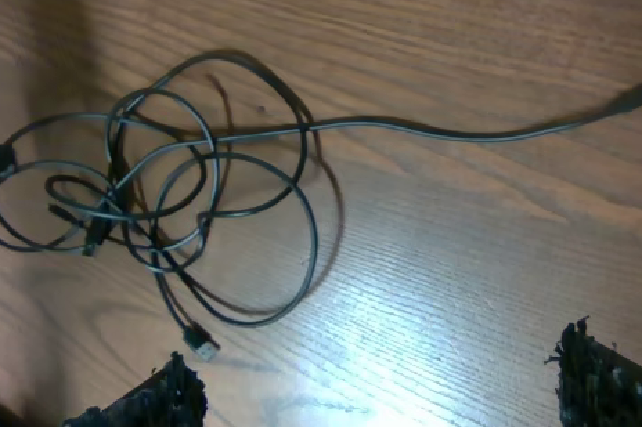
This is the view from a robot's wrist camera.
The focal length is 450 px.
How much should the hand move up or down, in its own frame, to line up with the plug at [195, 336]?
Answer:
down: 17.9 cm
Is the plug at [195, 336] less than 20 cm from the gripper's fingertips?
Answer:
no
